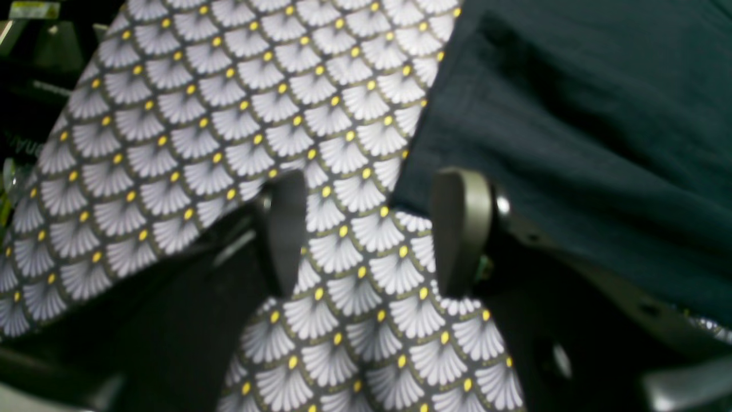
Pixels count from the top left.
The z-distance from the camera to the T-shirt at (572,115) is 0.197 m.
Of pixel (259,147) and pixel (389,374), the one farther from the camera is pixel (259,147).
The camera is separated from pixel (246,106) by 0.210 m.
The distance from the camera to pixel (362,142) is 0.204 m.
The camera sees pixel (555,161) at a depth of 0.191 m.
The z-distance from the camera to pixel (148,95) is 0.212 m.
